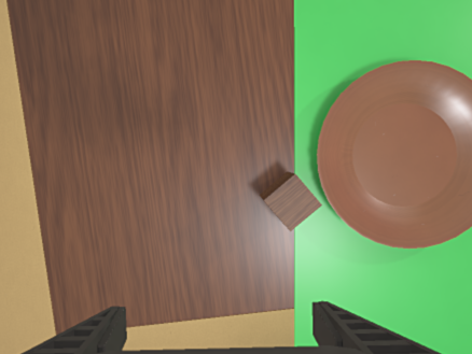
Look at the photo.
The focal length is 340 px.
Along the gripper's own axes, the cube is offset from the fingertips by 0.070 m right, 0.008 m up and 0.205 m forward.
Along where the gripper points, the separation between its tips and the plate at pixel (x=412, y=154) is 0.239 m.
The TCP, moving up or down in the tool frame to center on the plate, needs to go 0.050 m up.
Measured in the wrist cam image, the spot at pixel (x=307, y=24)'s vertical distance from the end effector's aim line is 0.185 m up.
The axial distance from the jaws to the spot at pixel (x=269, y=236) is 0.244 m.
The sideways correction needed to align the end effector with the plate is 0.203 m right.
